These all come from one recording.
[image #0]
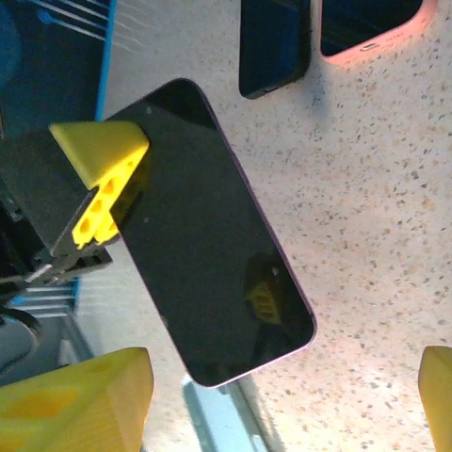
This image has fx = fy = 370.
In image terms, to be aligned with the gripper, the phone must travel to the right.
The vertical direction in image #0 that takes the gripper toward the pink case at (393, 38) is up.
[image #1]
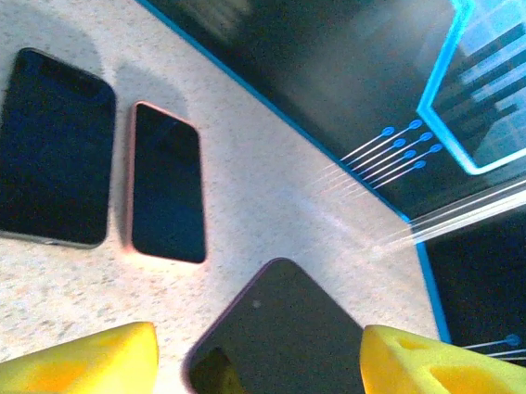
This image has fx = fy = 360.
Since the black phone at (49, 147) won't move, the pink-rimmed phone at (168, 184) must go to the left in the image to meet it.
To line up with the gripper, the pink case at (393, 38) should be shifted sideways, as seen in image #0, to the left.
